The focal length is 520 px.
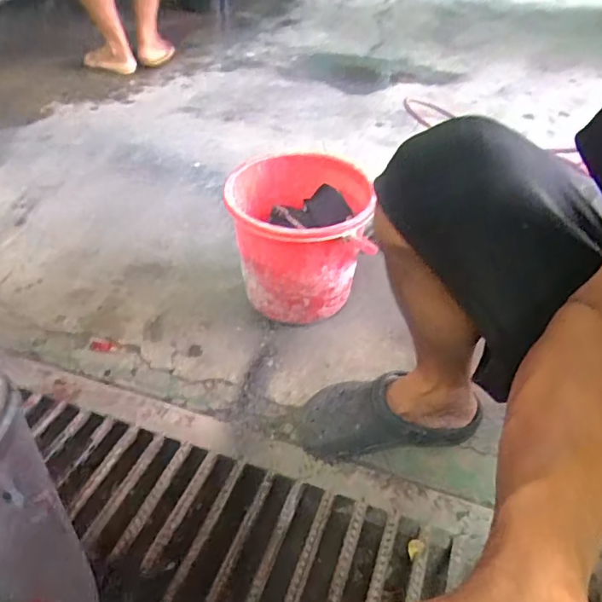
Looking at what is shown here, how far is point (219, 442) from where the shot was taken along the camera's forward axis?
0.793 metres

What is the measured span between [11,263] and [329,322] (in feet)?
2.317

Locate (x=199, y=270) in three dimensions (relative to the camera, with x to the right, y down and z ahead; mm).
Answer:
(-211, -63, 1075)

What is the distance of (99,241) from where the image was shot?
115.7 centimetres

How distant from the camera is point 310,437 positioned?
74.6cm

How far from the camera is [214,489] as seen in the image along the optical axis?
0.803 m

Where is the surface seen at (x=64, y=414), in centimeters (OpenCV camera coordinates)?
(-38.6, 18.6, 84.7)

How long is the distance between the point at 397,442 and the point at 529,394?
19.53 inches

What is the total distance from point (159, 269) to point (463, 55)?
72.44 inches

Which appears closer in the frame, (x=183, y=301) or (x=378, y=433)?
(x=378, y=433)

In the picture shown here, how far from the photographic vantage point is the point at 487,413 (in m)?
0.779

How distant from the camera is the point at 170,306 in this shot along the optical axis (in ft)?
3.219

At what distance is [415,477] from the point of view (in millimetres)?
752

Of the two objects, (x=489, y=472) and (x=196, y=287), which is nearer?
(x=489, y=472)

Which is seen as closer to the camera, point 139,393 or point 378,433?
point 378,433

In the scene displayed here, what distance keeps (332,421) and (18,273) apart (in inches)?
30.12

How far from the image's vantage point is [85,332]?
3.121 feet

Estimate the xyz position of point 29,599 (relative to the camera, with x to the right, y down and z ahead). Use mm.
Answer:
(-71, 78, 135)

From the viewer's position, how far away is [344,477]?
0.752 metres

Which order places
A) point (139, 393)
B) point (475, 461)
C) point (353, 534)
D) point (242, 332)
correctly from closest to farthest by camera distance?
point (353, 534)
point (475, 461)
point (139, 393)
point (242, 332)

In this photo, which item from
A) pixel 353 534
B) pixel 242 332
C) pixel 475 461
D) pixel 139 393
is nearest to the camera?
pixel 353 534

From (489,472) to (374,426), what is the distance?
0.178 meters

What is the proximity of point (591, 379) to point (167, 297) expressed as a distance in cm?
83.8
